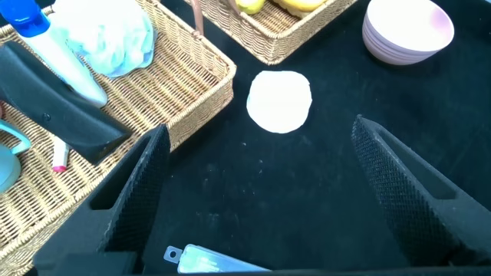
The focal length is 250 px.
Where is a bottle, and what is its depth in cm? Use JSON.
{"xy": [23, 14], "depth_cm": 23.4}
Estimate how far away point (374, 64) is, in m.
0.466
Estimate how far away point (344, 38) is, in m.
0.491
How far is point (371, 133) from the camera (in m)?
0.104
